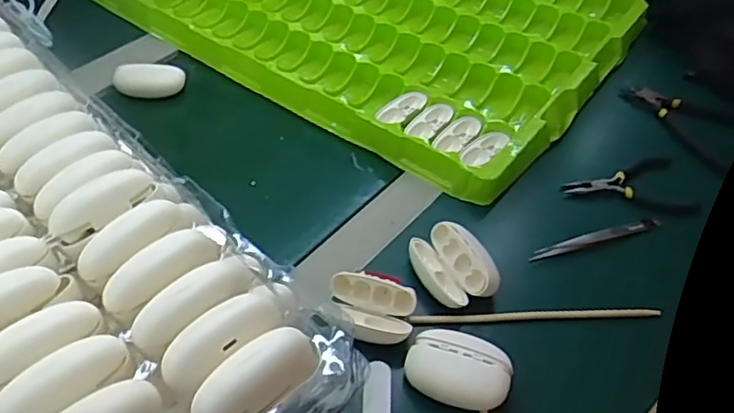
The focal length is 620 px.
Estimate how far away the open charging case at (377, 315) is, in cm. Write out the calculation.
Opposite edges: (332, 295), (415, 295)
Real size across the line of sight ≈ 5.9 cm
Size in pixels = 415 - 332 = 83 px
Distance from the camera = focal length * real size / size in pixels = 620 * 5.9 / 83 = 44.1 cm
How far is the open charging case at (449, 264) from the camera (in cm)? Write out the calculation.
Opposite edges: (440, 221), (486, 297)
Real size across the line of sight ≈ 6.8 cm
Size in pixels = sqrt((486 - 440)^2 + (297 - 221)^2) = 89 px
Distance from the camera = focal length * real size / size in pixels = 620 * 6.8 / 89 = 47.4 cm
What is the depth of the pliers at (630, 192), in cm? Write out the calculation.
Opposite edges: (561, 185), (699, 210)
Real size across the line of sight ≈ 12.6 cm
Size in pixels = sqrt((699 - 561)^2 + (210 - 185)^2) = 140 px
Distance from the camera = focal length * real size / size in pixels = 620 * 12.6 / 140 = 55.8 cm
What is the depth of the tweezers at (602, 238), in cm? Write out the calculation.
Opposite edges: (529, 258), (659, 222)
Real size across the line of sight ≈ 11.3 cm
Size in pixels = sqrt((659 - 529)^2 + (258 - 222)^2) = 135 px
Distance from the camera = focal length * real size / size in pixels = 620 * 11.3 / 135 = 51.9 cm
